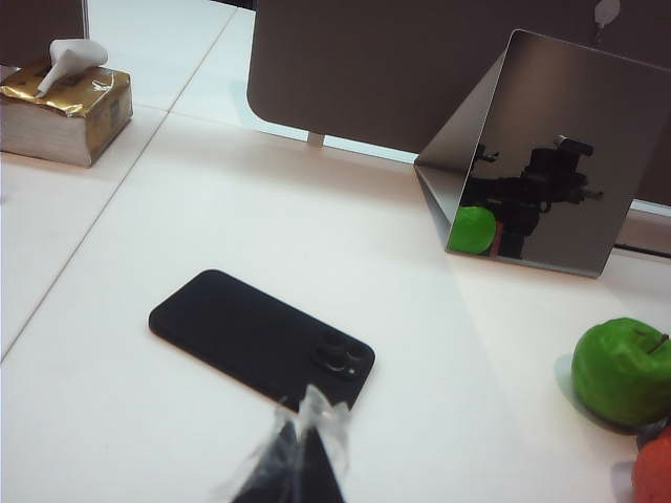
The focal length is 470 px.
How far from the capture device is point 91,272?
0.38 meters

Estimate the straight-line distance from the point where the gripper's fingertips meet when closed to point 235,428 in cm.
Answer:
23.2

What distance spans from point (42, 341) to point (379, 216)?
14.10 inches

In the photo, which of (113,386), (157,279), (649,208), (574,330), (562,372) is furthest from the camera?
(649,208)

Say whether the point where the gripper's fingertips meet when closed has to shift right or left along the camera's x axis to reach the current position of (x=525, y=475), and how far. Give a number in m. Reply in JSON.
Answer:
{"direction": "right", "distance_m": 0.134}

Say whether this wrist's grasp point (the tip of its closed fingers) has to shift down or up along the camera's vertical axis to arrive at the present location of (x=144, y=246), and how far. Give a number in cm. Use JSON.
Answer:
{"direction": "up", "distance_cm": 4.3}

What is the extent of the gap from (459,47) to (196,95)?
38.5 centimetres

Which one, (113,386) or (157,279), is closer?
(113,386)

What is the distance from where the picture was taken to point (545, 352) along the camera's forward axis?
1.434 feet

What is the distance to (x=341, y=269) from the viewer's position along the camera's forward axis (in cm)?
46.3

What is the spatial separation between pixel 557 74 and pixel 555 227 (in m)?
0.16

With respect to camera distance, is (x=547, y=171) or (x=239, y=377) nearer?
(x=239, y=377)

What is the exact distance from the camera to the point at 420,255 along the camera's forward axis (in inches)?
20.44

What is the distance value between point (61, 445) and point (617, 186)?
561 millimetres

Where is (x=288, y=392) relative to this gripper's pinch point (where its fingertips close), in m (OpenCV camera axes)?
(-0.029, 0.058, 0.230)

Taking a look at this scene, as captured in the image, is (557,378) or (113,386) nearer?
(113,386)

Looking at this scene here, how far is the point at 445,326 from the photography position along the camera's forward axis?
433 mm

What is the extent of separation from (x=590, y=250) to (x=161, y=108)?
0.58 metres

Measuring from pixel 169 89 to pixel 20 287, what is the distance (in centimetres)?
44.6

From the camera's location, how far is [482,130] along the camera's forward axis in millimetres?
491

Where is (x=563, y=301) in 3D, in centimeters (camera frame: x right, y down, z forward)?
(23.5, 5.2, 51.2)

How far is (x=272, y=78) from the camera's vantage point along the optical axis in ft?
2.02

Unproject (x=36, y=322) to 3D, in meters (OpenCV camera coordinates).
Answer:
(-0.215, 0.049, 0.334)

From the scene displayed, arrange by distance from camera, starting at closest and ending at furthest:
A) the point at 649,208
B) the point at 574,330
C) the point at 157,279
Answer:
the point at 157,279 < the point at 574,330 < the point at 649,208

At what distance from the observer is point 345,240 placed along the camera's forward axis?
0.51 meters

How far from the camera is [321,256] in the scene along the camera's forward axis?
1.557ft

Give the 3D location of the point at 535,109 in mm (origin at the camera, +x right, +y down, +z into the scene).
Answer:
(195, -146, 488)
